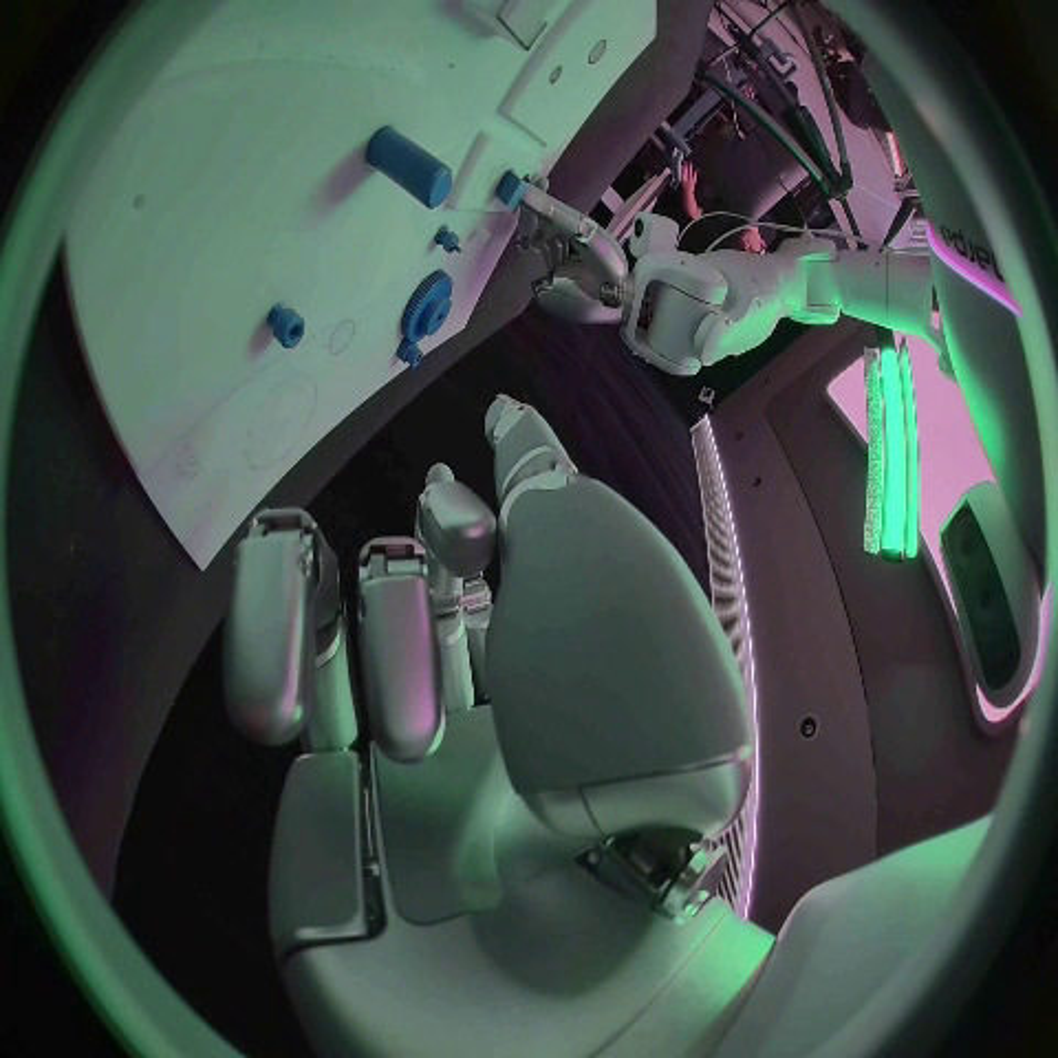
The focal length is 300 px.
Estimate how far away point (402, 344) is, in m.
0.245
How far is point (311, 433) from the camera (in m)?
0.199
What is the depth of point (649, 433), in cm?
201.8
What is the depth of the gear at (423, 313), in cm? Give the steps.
True size ≈ 6.1 cm
Edge pixels: (406, 340), (448, 276)
Size in the image = √((448 - 406)² + (340 - 276)²) = 77 px
Depth = focal length · true size / size in the image = 300 · 6.1 / 77 = 23.8 cm
